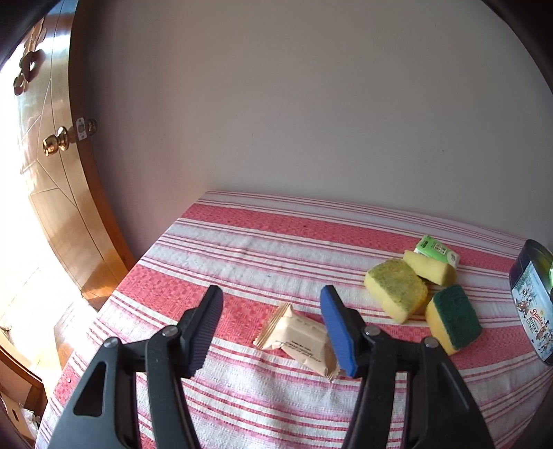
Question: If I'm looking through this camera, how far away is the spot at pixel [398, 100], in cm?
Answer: 24.0cm

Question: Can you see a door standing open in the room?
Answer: Yes, there is an open door on the left.

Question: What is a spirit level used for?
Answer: A spirit level is used to check whether a surface is perfectly horizontal or vertical.

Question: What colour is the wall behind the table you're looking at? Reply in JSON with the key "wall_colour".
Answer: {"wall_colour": "grey"}

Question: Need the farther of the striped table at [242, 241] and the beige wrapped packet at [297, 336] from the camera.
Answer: the striped table

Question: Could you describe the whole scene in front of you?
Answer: I'm looking over a table covered with a red and white striped cloth, with a plain wall behind it and an open wooden door on the left. A beige wrapped packet lies near my dark gripper fingers, and some yellowish and green sponge-like blocks sit with a small green and white item further to the right. Part of a dark container with a patterned label shows at the right edge.

